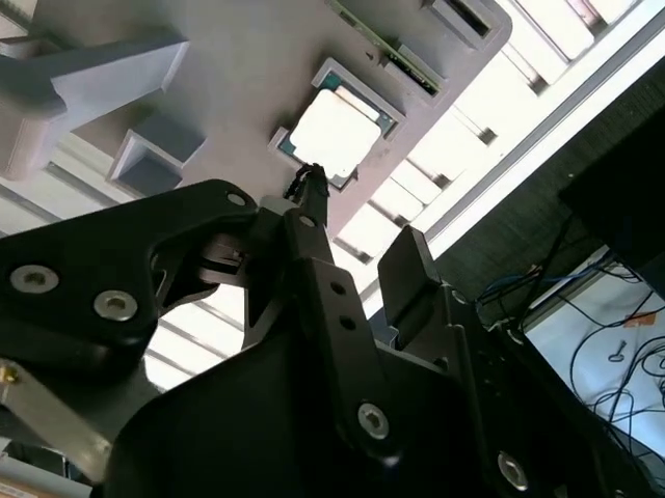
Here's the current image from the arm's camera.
The z-distance from the camera to the bright chip at pixel (335, 134) is 23.9cm.
Seen from the camera, the spot at pixel (228, 146) lies at a depth of 26.1cm.
The distance between the camera and the spot at pixel (296, 210) comes out to 12.2cm.
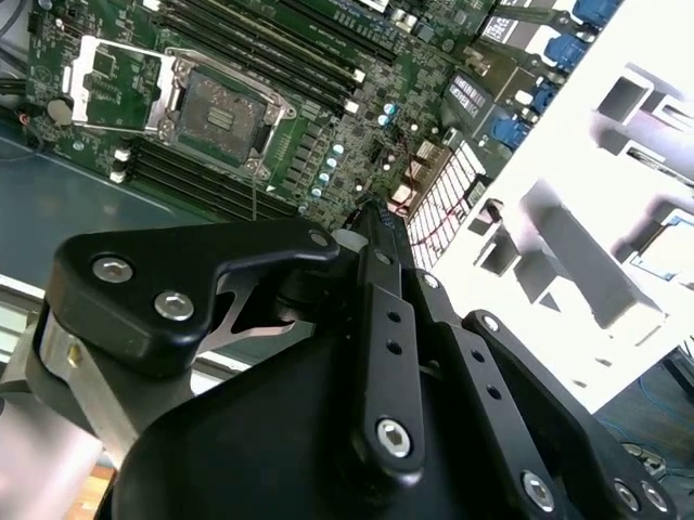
The z-distance from the camera to the socket at pixel (221, 107) is 32.6cm.
Seen from the camera, the spot at pixel (386, 431) lies at a depth of 6.7cm.
The distance between the camera and the spot at pixel (647, 23) comes out to 16.1cm.
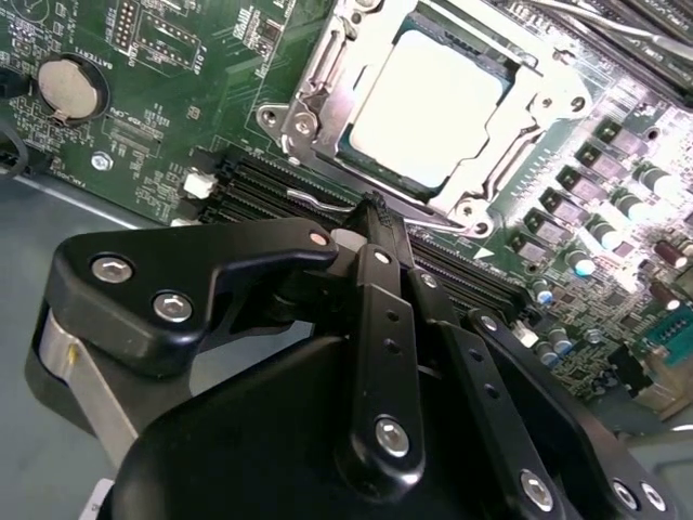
The z-distance from the camera to the spot at pixel (644, 345) is 20.5cm.
Seen from the camera, the green motherboard at pixel (140, 88) lies at a depth of 15.3cm.
The distance between the camera and the cpu at pixel (431, 103) comes out to 14.5cm.
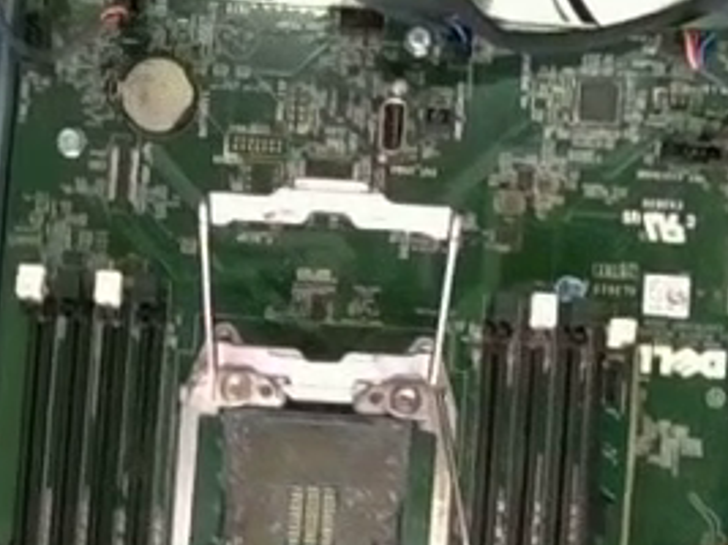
The z-distance from the camera to the cpu socket at pixel (309, 494) is 29.6cm.
Seen from the camera, the spot at pixel (396, 153) lies at a depth of 30.3cm.
The distance between the camera and the spot at pixel (688, 404) comes out to 30.2cm.
